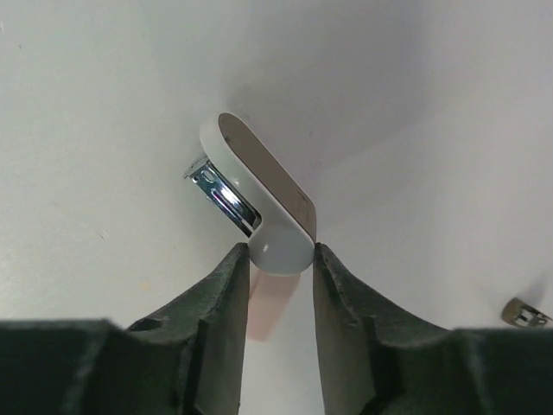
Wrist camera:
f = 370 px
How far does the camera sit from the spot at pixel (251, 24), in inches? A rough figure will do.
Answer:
Approx. 6 in.
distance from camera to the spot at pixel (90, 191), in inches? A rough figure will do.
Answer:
Approx. 5 in.
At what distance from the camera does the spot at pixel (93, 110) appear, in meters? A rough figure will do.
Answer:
Approx. 0.13 m.
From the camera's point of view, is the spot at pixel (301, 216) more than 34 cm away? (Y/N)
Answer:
N.
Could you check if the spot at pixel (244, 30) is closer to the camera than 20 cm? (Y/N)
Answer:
Y.
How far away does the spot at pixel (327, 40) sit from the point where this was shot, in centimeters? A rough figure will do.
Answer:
Approx. 16 cm.
